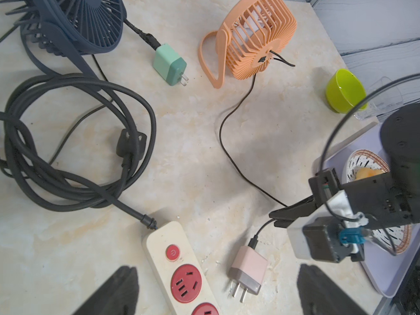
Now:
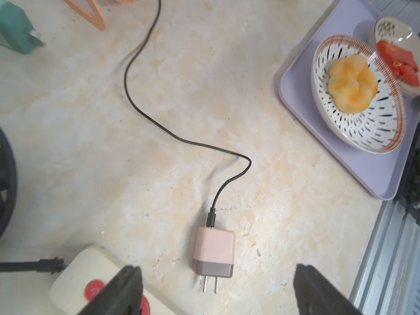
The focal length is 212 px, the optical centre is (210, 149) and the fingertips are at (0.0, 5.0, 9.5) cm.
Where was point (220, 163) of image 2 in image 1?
[265, 205]
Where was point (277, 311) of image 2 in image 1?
out of view
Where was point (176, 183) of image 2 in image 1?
[232, 206]
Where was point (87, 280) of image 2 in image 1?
[170, 243]
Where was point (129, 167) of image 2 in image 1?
[206, 180]
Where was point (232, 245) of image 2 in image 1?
[264, 270]
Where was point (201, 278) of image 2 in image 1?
[232, 286]
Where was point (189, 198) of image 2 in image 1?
[238, 221]
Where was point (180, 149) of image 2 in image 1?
[241, 183]
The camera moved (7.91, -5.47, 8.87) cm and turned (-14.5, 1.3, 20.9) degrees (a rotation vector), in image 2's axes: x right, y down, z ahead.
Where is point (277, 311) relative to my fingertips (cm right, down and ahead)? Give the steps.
Same point in image 1: out of view, so can't triangulate
Estimated depth ≈ 25.4 cm
Right of the camera ≈ 7.9 cm
Down from the camera ≈ 18.1 cm
Offset = (right, down, depth) - fingertips = (7.9, 18.1, 25.4) - (0.0, 5.0, 9.5) = (7.9, 13.1, 15.9) cm
Would the fingertips close on that exact spot? no
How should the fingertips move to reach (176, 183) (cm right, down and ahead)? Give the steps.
Same point in image 1: (232, 206)
Lens distortion: small
Corrected for the turn = (232, 206) rotated by (14.5, -1.3, -20.9) degrees = (235, 142)
Shift in x = 235 - 176 = 59 px
Pixels from centre = 235 - 210 = 25 px
Depth = (focal length × move right - pixels from centre × move ahead) / shift = (212 × 7.91 - 25 × 8.87) / 59 = (1676.92 - 221.75) / 59 = 1455.17 / 59 = 24.7 cm
Right of the camera ≈ -4.0 cm
Down from the camera ≈ 3.7 cm
Offset = (right, down, depth) - fingertips = (-4.0, 3.7, 24.7) - (0.0, 5.0, 9.5) = (-4.0, -1.3, 15.2) cm
Would the fingertips close on that exact spot? no
